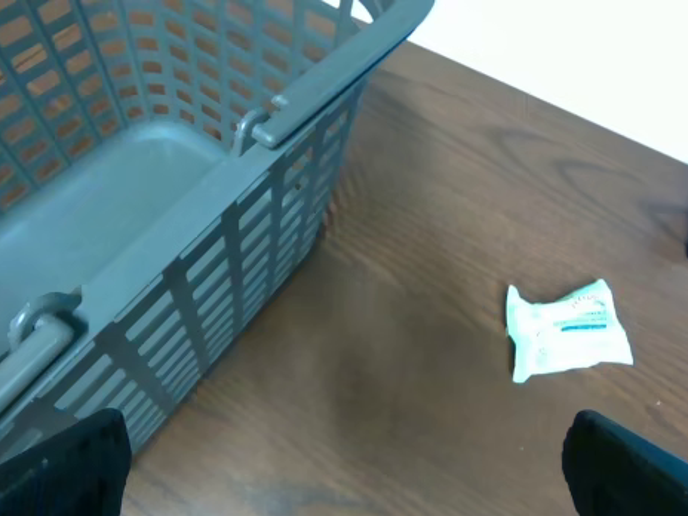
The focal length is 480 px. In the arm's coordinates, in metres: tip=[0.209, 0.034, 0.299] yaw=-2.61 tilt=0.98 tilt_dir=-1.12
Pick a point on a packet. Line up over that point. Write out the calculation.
Packet: at (568, 334)
Spot straight below the gripper: (288, 512)
Offset right in the image: about 0.240 m
Offset up in the image: about 0.144 m
Image right, in the arm's axes = (cos(yaw), sin(yaw)) = (cos(-2.61), sin(-2.61)) = (-0.862, -0.507)
Image up, in the arm's axes = (-sin(yaw), cos(yaw)) = (0.507, -0.862)
Move = offset right * image right + offset up * image up = 0.240 * (-0.862, -0.507) + 0.144 * (0.507, -0.862) = (-0.134, -0.246) m
Goal = tip + move = (0.209, 0.034) + (-0.134, -0.246) = (0.075, -0.212) m
Length of the move = sqrt((-0.134)^2 + (-0.246)^2) = 0.280 m
Lined up before moving (within 0.02 m)? 0.280 >= 0.02, so no
